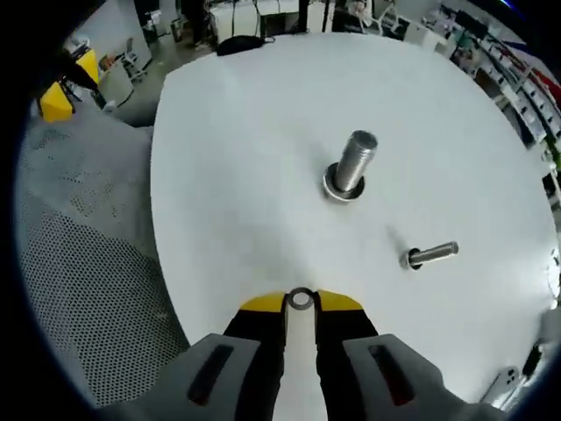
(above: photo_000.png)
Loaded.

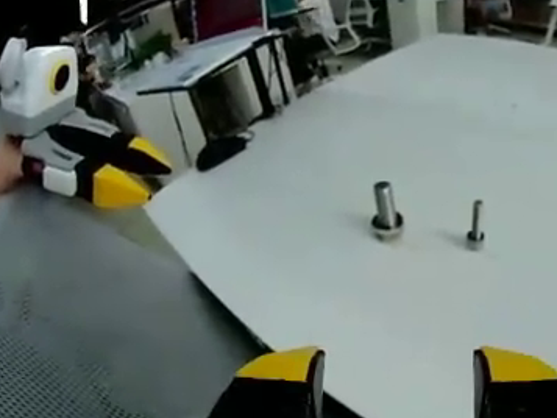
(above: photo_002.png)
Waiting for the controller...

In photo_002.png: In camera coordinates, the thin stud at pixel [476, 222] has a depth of 0.281 m.
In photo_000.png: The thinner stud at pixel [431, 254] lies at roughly 0.107 m from the camera.
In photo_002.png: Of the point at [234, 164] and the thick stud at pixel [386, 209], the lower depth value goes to the thick stud at pixel [386, 209].
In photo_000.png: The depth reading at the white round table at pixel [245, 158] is 0.178 m.
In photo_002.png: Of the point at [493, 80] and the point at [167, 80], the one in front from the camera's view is the point at [493, 80].
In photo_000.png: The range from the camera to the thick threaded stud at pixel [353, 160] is 0.112 m.
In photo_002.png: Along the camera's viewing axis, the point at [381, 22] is 3.454 m out.
